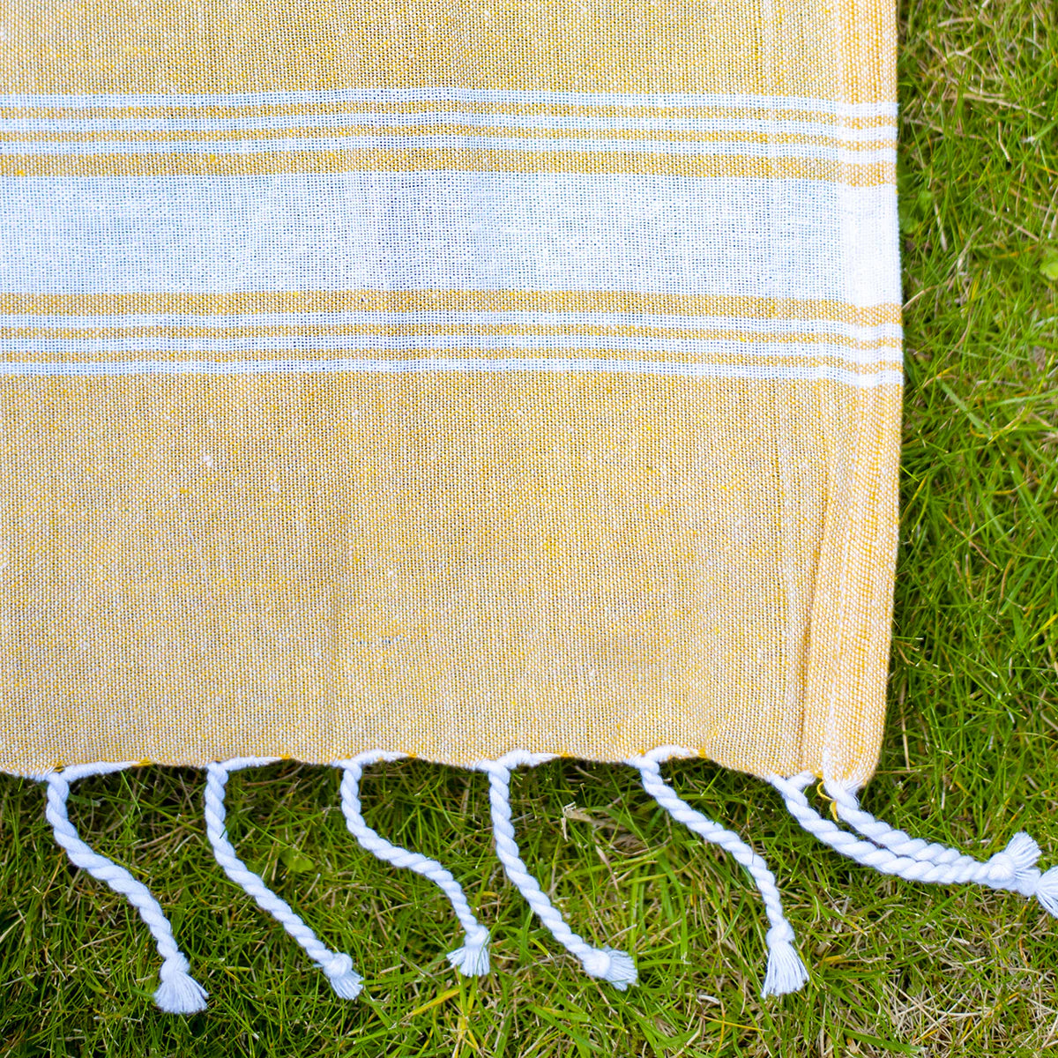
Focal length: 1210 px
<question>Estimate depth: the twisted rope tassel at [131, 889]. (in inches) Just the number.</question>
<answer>13.7</answer>
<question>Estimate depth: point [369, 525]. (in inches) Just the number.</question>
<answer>13.3</answer>
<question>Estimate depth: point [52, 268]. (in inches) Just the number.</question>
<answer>13.3</answer>
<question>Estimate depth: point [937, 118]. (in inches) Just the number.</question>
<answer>15.3</answer>
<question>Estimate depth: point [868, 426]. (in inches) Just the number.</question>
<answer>13.4</answer>
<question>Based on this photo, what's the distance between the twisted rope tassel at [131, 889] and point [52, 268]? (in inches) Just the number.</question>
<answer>7.0</answer>
